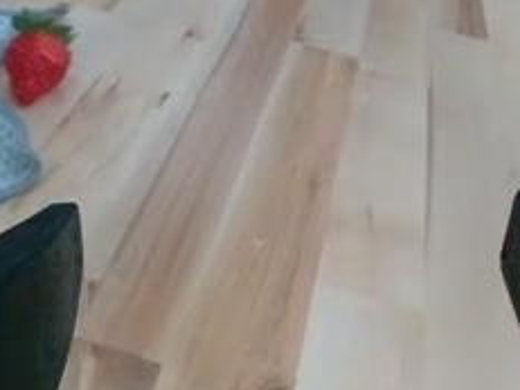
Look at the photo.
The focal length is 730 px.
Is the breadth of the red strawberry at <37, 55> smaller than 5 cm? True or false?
True.
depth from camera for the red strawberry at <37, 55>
37 cm.
